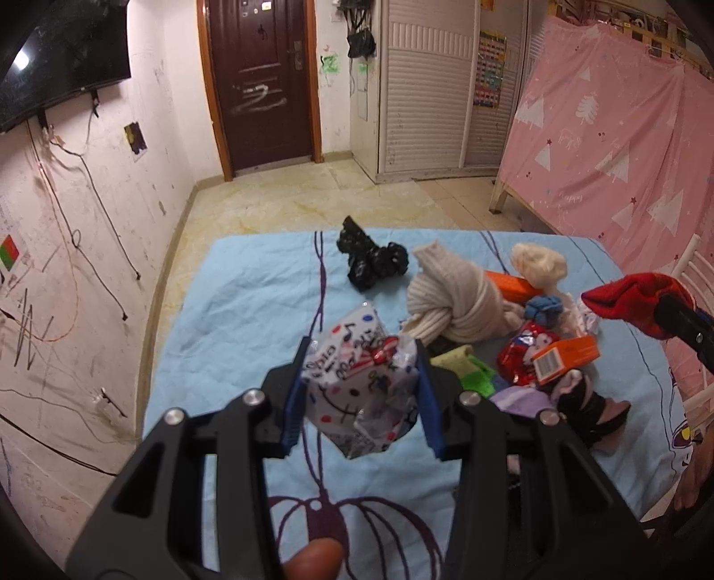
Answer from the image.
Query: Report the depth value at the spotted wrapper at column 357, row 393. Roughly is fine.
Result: 0.1 m
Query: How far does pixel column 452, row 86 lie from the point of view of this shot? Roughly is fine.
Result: 1.6 m
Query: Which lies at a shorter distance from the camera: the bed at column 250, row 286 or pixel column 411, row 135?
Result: the bed at column 250, row 286
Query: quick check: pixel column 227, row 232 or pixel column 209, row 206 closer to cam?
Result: pixel column 227, row 232
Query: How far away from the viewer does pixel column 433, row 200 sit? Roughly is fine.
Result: 1.9 m
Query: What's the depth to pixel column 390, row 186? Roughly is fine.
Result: 2.0 m
